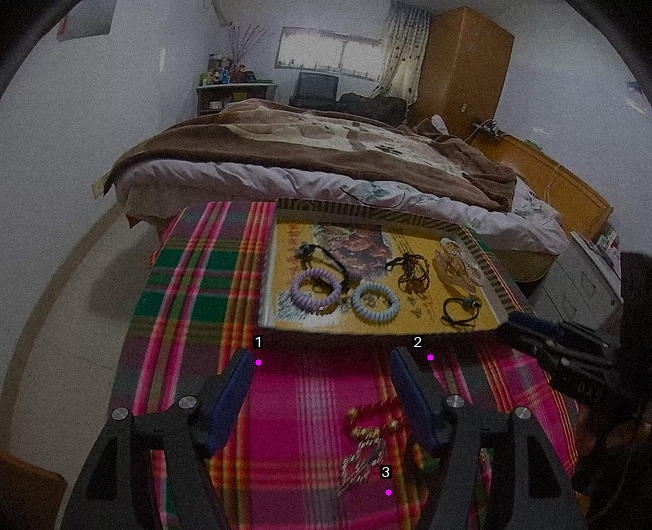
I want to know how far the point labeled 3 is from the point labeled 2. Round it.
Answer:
15 cm
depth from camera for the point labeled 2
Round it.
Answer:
24 cm
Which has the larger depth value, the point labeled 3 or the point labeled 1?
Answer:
the point labeled 1
